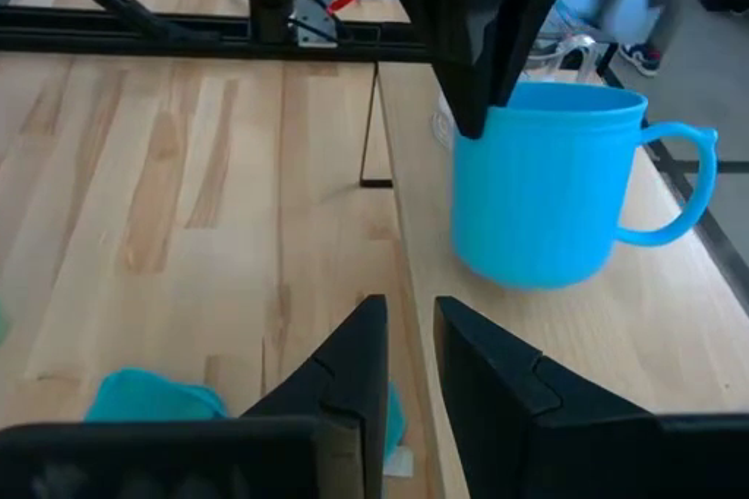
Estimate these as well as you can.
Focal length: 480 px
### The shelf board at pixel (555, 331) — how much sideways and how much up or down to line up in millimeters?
86 millimeters right, 83 millimeters down

